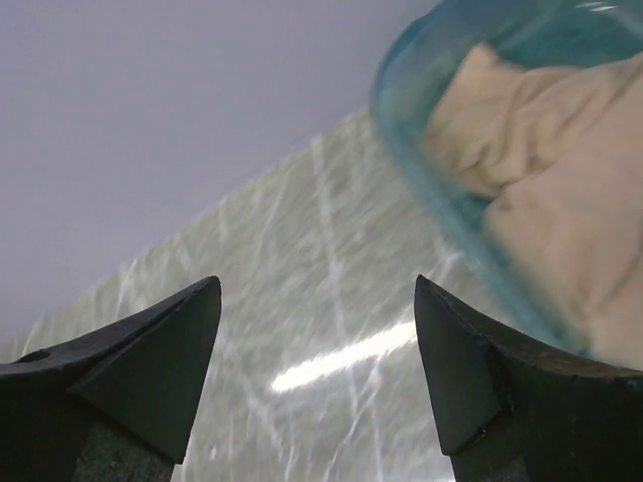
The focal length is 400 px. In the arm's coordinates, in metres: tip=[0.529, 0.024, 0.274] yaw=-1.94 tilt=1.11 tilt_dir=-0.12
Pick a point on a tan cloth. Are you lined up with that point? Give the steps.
Tan cloth: pixel (544, 140)
Going straight down, the gripper lands at: (451, 300)
Gap right in the picture: about 0.088 m
Gap up in the picture: about 0.122 m
Picture right, in the arm's axes = (cos(yaw), sin(yaw)) = (cos(-1.94), sin(-1.94)) = (-0.361, -0.933)
Picture up, in the arm's axes = (-sin(yaw), cos(yaw)) = (0.933, -0.361)
Move = gap right * picture right + gap up * picture up = 0.088 * (-0.361, -0.933) + 0.122 * (0.933, -0.361) = (0.082, -0.126) m
Goal = tip + move = (0.529, 0.024) + (0.082, -0.126) = (0.611, -0.102) m
Length of the move = sqrt(0.082^2 + (-0.126)^2) = 0.150 m
Lined up (within 0.02 m)? 0.150 >= 0.02, so no
